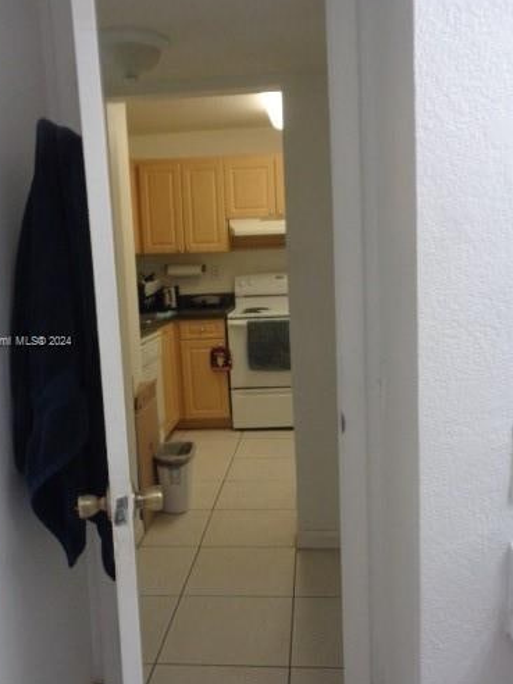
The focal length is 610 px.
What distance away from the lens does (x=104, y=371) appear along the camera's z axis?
107 cm

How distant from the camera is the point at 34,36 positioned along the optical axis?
1.54 m

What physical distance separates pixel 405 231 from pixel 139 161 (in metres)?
4.22

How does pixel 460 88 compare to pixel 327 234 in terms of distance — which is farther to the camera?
pixel 327 234

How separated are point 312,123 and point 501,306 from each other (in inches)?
76.9

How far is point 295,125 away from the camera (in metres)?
2.71

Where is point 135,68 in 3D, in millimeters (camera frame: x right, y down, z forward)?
(-432, -975, 2176)

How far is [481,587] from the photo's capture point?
1037mm

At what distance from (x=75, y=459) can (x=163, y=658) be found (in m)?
1.18

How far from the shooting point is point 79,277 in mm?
1316

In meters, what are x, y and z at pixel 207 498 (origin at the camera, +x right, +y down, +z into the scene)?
(-0.28, 0.91, 3.55)

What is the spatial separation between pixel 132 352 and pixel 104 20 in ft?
5.68

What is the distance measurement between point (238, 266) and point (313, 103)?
9.01ft

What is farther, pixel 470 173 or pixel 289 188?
pixel 289 188

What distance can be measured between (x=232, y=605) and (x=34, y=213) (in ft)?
5.89

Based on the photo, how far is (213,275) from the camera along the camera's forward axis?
5.40 m

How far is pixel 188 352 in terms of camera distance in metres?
4.85

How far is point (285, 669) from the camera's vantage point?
81.7 inches

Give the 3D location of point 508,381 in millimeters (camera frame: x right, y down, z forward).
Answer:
(404, 64, 990)

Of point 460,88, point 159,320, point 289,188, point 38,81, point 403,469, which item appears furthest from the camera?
point 159,320

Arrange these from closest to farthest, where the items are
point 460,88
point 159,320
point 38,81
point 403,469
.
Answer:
point 460,88 < point 403,469 < point 38,81 < point 159,320

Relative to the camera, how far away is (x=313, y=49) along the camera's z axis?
236cm

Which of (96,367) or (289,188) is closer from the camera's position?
(96,367)
